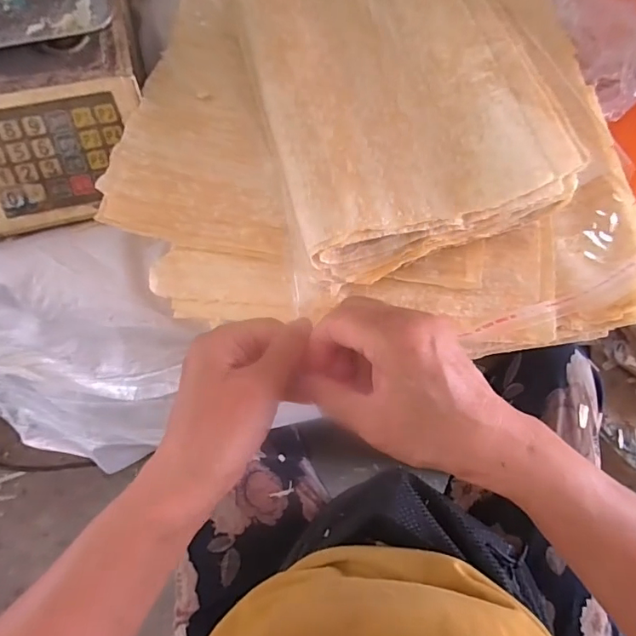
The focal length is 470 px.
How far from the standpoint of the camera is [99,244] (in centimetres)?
40.5

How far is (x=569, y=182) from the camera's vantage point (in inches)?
11.63

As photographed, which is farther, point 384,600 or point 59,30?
point 59,30

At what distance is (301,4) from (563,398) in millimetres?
430

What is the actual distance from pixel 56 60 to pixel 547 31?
39.5cm

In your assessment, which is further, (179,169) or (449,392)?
(179,169)

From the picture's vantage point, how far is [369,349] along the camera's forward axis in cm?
22.9

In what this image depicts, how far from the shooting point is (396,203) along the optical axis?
1.001 feet

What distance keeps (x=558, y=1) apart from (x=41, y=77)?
42.6 centimetres

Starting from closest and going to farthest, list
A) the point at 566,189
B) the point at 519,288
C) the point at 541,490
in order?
the point at 541,490
the point at 566,189
the point at 519,288

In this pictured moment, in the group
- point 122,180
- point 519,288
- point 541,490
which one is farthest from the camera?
point 122,180

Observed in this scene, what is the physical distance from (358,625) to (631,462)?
66.2cm

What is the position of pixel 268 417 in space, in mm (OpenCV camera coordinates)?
(-25, 51, 246)

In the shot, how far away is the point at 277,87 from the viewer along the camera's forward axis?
347 mm

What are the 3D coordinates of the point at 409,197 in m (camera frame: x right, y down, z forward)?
(0.060, -0.079, 0.306)

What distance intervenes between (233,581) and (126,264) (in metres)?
0.305

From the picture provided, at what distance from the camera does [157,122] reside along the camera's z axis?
0.383 metres

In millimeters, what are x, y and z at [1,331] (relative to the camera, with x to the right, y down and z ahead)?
(-292, 12, 465)

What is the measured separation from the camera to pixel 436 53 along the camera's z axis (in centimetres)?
33.9

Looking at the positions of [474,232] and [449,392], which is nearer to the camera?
[449,392]

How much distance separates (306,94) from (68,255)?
231 mm

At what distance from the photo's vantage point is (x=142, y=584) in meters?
0.248

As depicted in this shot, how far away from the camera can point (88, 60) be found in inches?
14.91
